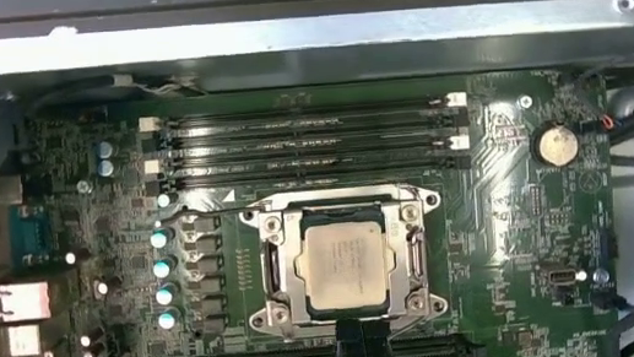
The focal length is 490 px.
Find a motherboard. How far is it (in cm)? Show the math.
Pixel: (195, 236)
Endpoints: (11, 273), (612, 239)
Size in pixels = √((612 − 11)² + (273 − 239)²) = 602 px
Actual size ≈ 30.0 cm
Distance = focal length × actual size ÷ size in pixels = 490 × 30.0 ÷ 602 = 24.4 cm
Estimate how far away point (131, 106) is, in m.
0.245
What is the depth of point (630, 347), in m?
0.262
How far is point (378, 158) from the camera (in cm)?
24.8
